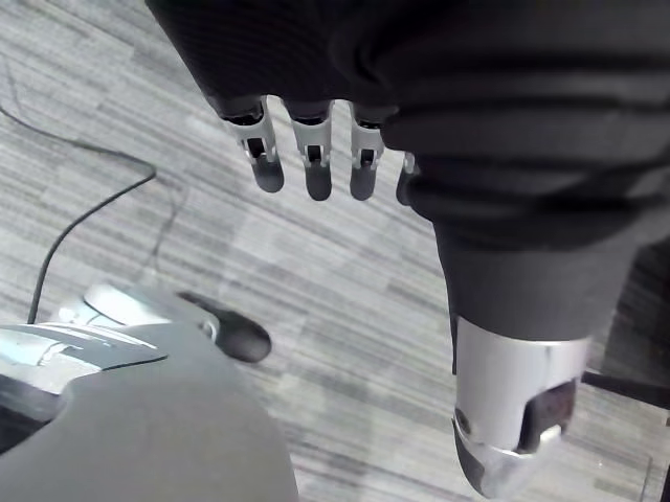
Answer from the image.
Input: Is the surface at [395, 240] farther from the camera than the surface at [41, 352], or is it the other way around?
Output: The surface at [395, 240] is more distant.
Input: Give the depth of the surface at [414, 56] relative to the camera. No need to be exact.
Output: Roughly 5 centimeters from the viewpoint.
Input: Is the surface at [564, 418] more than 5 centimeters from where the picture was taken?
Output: yes
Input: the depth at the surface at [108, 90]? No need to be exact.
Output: Approximately 59 centimeters.
